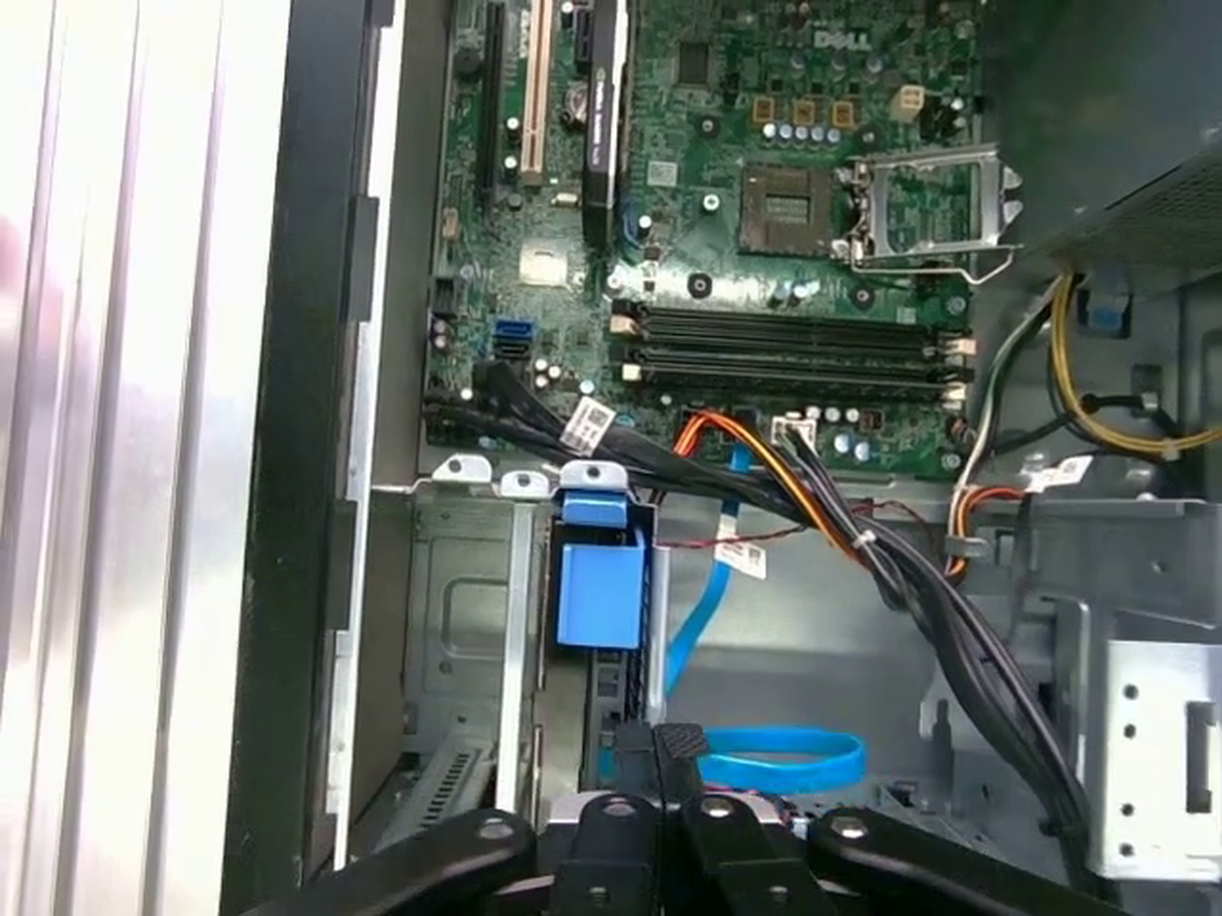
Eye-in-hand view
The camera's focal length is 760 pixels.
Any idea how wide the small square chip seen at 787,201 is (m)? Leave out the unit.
0.041
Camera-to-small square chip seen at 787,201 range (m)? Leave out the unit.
0.345
